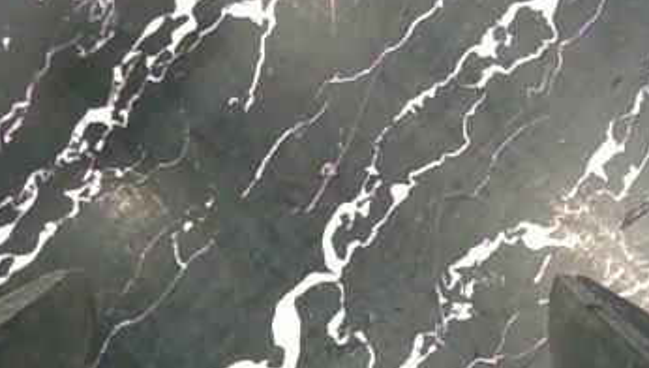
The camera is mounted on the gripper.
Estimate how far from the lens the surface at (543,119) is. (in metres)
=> ~0.315 metres
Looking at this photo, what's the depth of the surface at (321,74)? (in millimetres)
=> ~351 millimetres
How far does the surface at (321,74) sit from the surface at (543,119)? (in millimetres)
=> ~96 millimetres
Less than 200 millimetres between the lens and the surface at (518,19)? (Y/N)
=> N
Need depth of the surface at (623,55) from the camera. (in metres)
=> ~0.311 metres
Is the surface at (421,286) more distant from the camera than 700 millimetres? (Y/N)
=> N
